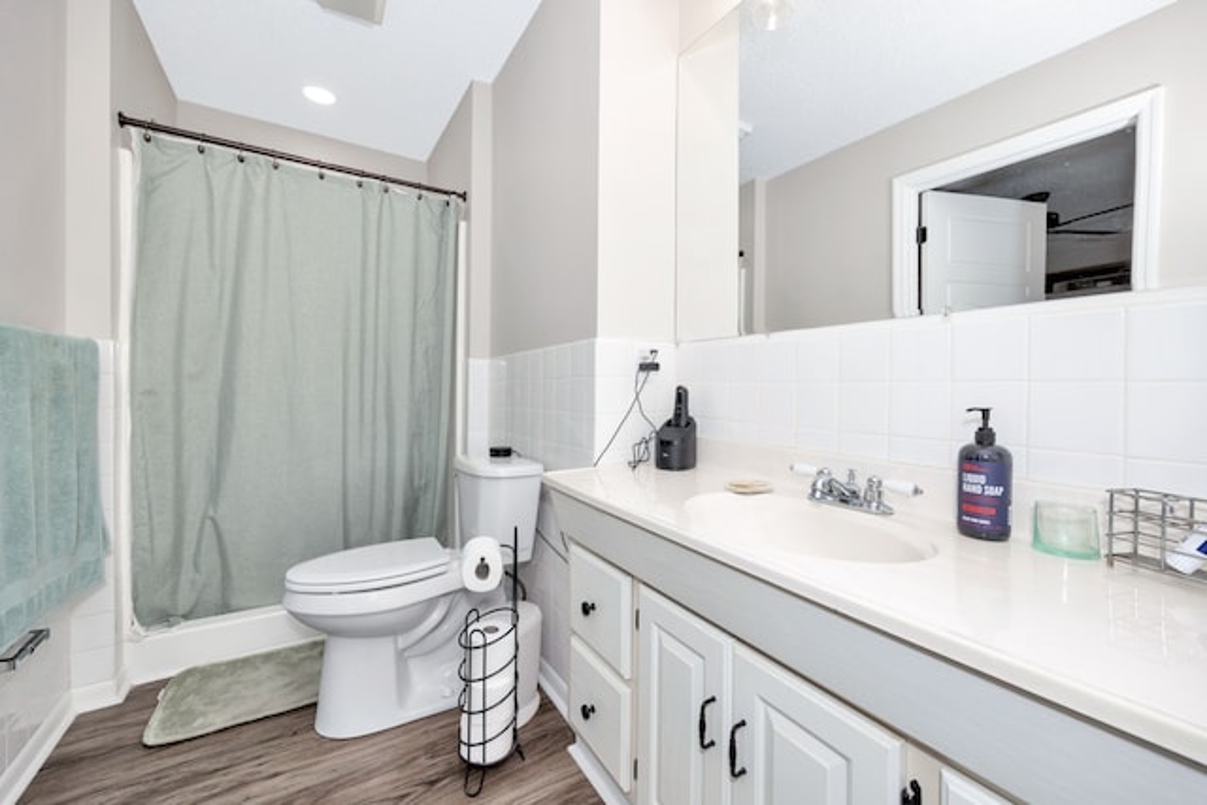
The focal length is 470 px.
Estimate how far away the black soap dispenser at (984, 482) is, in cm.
75.8
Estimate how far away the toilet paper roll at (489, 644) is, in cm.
124.8
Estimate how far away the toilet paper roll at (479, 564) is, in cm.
135.1
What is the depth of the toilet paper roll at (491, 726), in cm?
122.3
